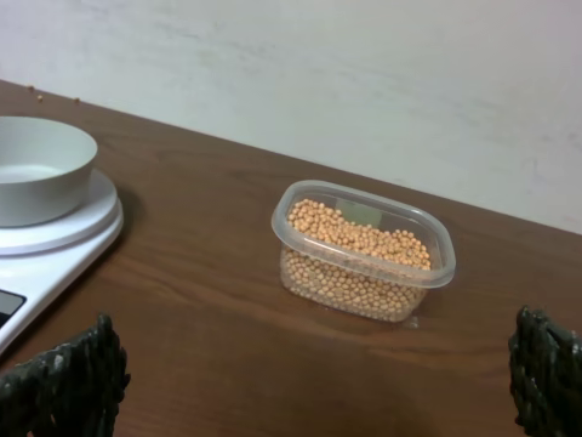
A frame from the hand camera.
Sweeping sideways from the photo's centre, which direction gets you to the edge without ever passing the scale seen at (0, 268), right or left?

Right

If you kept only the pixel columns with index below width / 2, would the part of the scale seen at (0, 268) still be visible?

Yes

